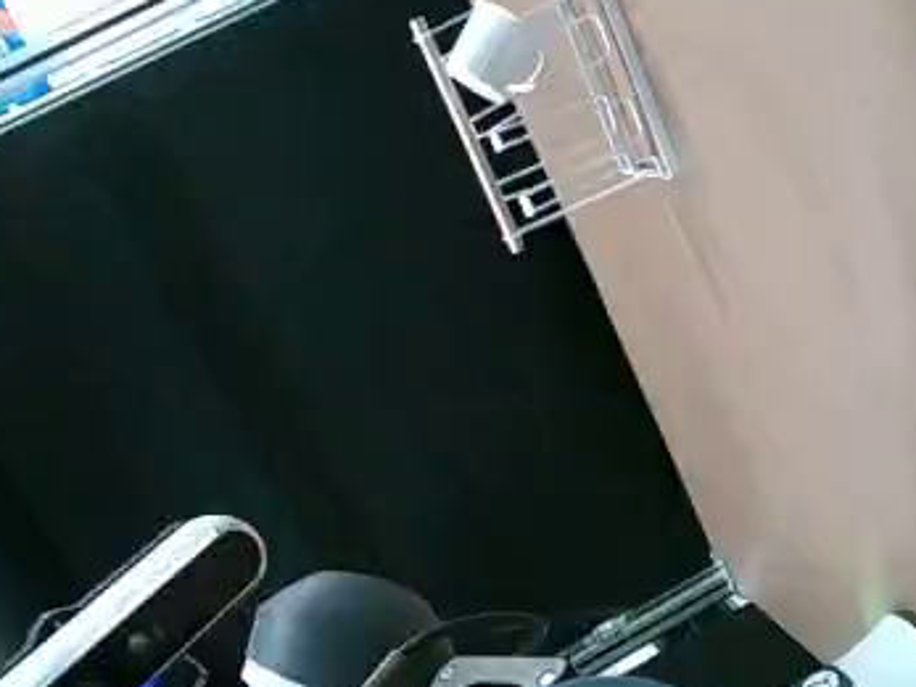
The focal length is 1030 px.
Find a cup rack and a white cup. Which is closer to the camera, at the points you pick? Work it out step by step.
Cup rack: pixel (592, 99), depth ~ 113.1 cm
White cup: pixel (494, 59), depth ~ 95.4 cm
Compare the depths: 95.4 < 113.1
Answer: white cup
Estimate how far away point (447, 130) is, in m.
1.53
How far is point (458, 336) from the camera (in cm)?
158.1
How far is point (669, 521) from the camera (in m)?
1.70
